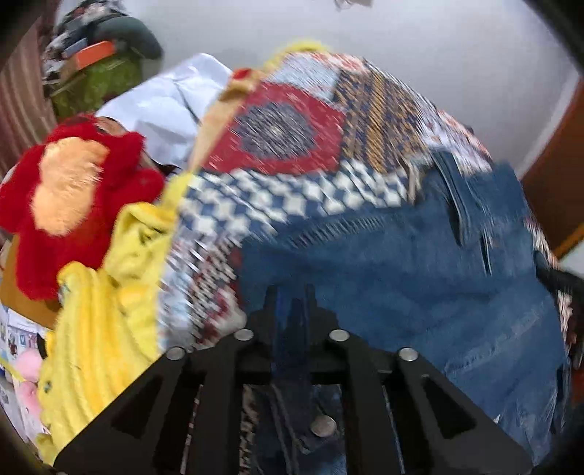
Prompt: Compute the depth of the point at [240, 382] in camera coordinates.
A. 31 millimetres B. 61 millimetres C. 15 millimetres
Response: B

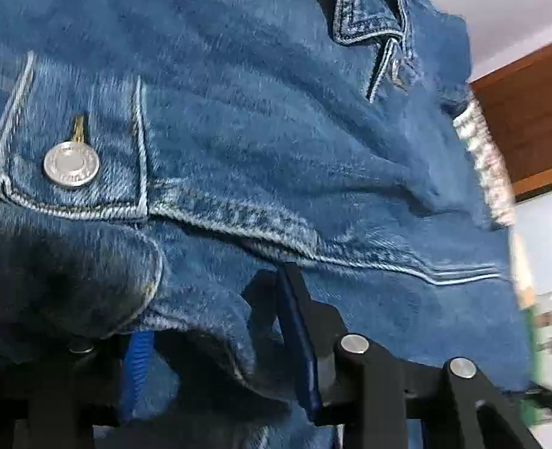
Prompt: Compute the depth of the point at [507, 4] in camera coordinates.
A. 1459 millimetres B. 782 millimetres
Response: A

